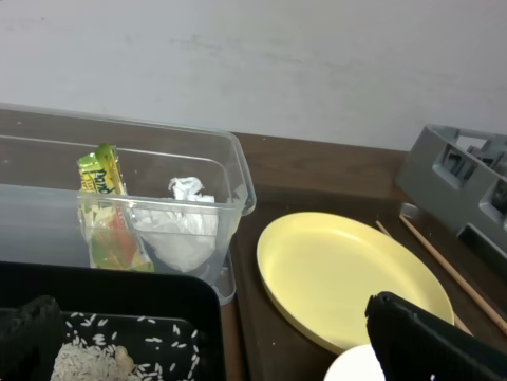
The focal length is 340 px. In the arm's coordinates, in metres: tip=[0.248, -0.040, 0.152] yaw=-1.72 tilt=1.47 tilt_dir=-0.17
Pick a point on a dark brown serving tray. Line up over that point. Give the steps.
Dark brown serving tray: pixel (284, 358)
Spot straight below the gripper: below the image
Error right in the image ~ 0.087 m
Error up in the image ~ 0.092 m
Image right, in the arm's axes = (cos(yaw), sin(yaw)) = (cos(-1.72), sin(-1.72)) = (-0.149, -0.989)
Image up, in the arm's axes = (-sin(yaw), cos(yaw)) = (0.989, -0.149)
Move = error right * image right + error up * image up = 0.087 * (-0.149, -0.989) + 0.092 * (0.989, -0.149) = (0.078, -0.100) m
Target = tip + move = (0.248, -0.040) + (0.078, -0.100) = (0.326, -0.140) m
Distance to move = sqrt(0.078**2 + (-0.100)**2) = 0.127 m
Already lined up (within 0.02 m)? 0.127 >= 0.02, so no
